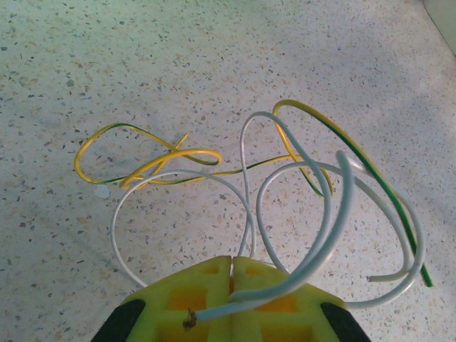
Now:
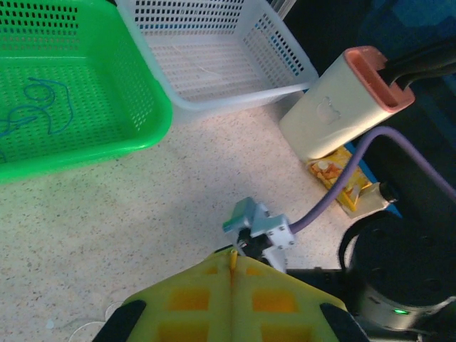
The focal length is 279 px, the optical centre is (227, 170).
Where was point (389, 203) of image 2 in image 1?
out of view
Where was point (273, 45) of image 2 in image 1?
out of view
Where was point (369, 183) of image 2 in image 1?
out of view
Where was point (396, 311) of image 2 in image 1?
moved
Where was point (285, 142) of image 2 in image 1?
[434, 27]
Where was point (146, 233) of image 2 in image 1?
[260, 87]
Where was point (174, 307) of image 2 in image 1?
on the gripper
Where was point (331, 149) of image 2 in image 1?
out of view
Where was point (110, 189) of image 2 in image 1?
[205, 11]
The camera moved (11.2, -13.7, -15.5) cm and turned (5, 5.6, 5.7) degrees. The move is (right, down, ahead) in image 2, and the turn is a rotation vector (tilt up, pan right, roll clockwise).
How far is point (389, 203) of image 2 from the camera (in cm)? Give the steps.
Same point in image 1: out of view, so can't triangulate
Depth ≈ 50.9 cm
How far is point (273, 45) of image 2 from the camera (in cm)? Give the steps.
Same point in image 1: out of view, so can't triangulate
Depth ≈ 61.8 cm
